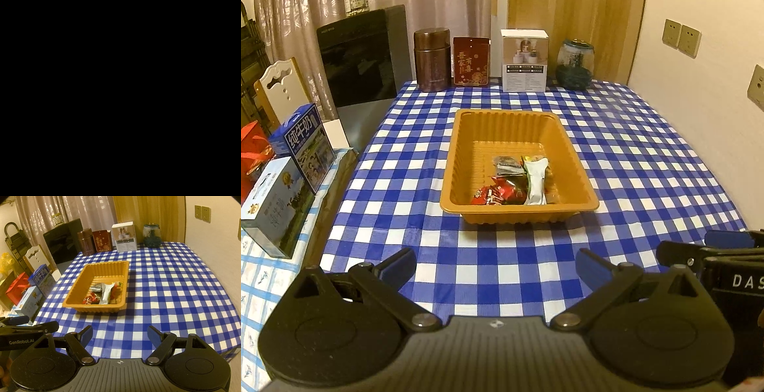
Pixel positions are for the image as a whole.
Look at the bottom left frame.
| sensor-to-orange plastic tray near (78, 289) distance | 17.1 in |
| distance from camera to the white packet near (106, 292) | 15.9 in |
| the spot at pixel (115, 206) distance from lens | 22.6 in |
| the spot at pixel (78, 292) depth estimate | 17.0 in |
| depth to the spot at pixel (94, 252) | 29.9 in |
